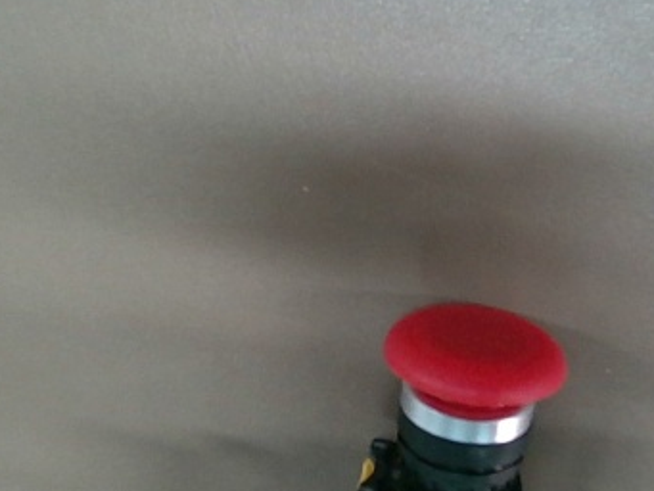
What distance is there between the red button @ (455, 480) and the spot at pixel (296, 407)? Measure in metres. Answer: 0.049 m
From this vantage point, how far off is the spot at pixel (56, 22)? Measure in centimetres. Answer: 17.4 cm
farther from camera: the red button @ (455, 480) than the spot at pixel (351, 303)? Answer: nope
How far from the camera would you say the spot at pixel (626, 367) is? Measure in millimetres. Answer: 168 mm
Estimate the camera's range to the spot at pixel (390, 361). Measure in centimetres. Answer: 15.3 cm
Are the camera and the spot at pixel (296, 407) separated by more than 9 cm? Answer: yep
